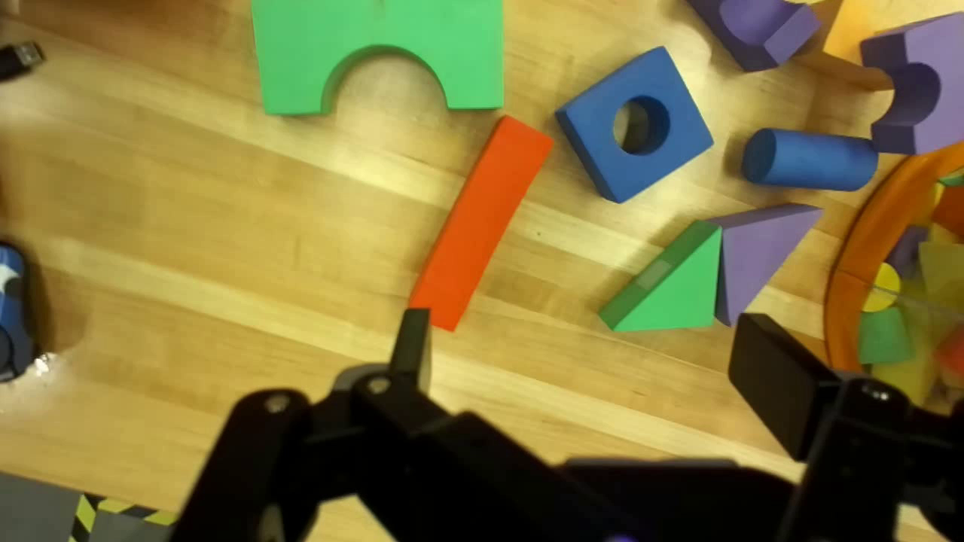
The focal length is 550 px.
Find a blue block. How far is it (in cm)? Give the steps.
Position in the image: (648, 83)
Edges: (606, 77), (665, 175)
Size in the image = sqrt((665 - 606)^2 + (175 - 77)^2) = 114 px
Actual size ≈ 7.5 cm
Distance from the camera = focal length * actual size / size in the image = 550 * 7.5 / 114 = 36.2 cm
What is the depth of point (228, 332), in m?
0.41
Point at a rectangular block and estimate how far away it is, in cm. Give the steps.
Position in the image: (520, 145)
Edges: (452, 209), (501, 236)
Size in the image = sqrt((501 - 452)^2 + (236 - 209)^2) = 56 px
Actual size ≈ 3.8 cm
Distance from the camera = focal length * actual size / size in the image = 550 * 3.8 / 56 = 37.3 cm
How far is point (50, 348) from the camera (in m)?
0.41
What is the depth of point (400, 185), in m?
0.40
